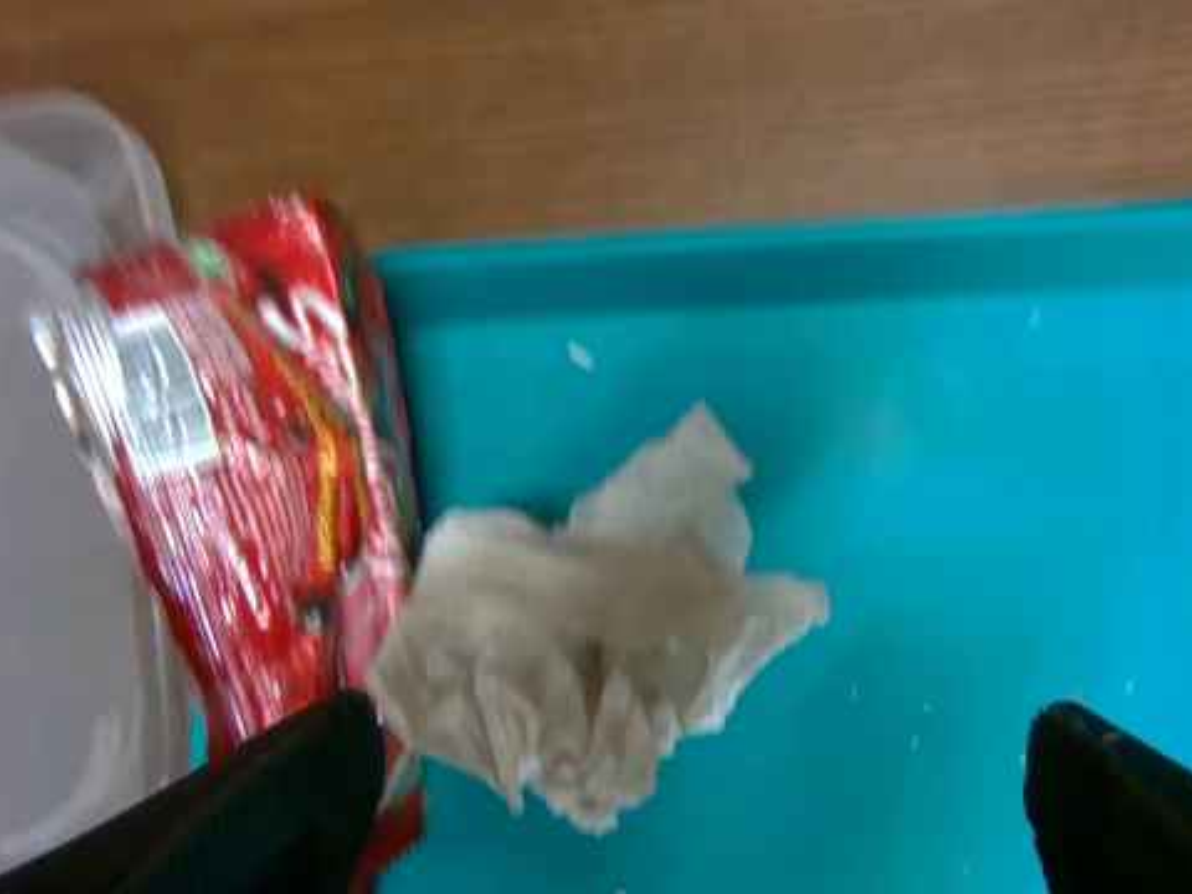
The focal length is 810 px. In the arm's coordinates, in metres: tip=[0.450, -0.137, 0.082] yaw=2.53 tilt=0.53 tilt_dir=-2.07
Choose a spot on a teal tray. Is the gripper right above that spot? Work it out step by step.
Teal tray: pixel (1103, 448)
Spot straight below the gripper: (716, 664)
Gap right in the picture ≈ 0.082 m
Gap up in the picture ≈ 0.039 m
Picture right, in the arm's axes = (cos(yaw), sin(yaw)) = (cos(2.53), sin(2.53)) = (-0.819, 0.574)
Picture up, in the arm's axes = (-sin(yaw), cos(yaw)) = (-0.574, -0.819)
Move = gap right * picture right + gap up * picture up = 0.082 * (-0.819, 0.574) + 0.039 * (-0.574, -0.819) = (-0.090, 0.015) m
Goal = tip + move = (0.450, -0.137) + (-0.090, 0.015) = (0.360, -0.122) m
Distance to move = sqrt((-0.090)^2 + 0.015^2) = 0.091 m
Lined up (within 0.02 m)? 0.091 >= 0.02, so no
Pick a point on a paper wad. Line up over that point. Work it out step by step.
Paper wad: pixel (594, 632)
Spot straight below the gripper: (716, 664)
Gap right in the picture ≈ -0.020 m
Gap up in the picture ≈ 0.006 m
Picture right, in the arm's axes = (cos(yaw), sin(yaw)) = (cos(2.53), sin(2.53)) = (-0.819, 0.574)
Picture up, in the arm's axes = (-sin(yaw), cos(yaw)) = (-0.574, -0.819)
Move = gap right * picture right + gap up * picture up = -0.020 * (-0.819, 0.574) + 0.006 * (-0.574, -0.819) = (0.013, -0.016) m
Goal = tip + move = (0.450, -0.137) + (0.013, -0.016) = (0.463, -0.153) m
Distance to move = sqrt(0.013^2 + (-0.016)^2) = 0.021 m
Lined up before moving (within 0.02 m)? 0.021 >= 0.02, so no
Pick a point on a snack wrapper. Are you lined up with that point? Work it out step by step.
Snack wrapper: pixel (259, 473)
Spot straight below the gripper: (716, 664)
Gap right in the picture ≈ -0.092 m
Gap up in the picture ≈ 0.032 m
Picture right, in the arm's axes = (cos(yaw), sin(yaw)) = (cos(2.53), sin(2.53)) = (-0.819, 0.574)
Picture up, in the arm's axes = (-sin(yaw), cos(yaw)) = (-0.574, -0.819)
Move = gap right * picture right + gap up * picture up = -0.092 * (-0.819, 0.574) + 0.032 * (-0.574, -0.819) = (0.057, -0.079) m
Goal = tip + move = (0.450, -0.137) + (0.057, -0.079) = (0.507, -0.216) m
Distance to move = sqrt(0.057^2 + (-0.079)^2) = 0.097 m
Lined up (within 0.02 m)? 0.097 >= 0.02, so no
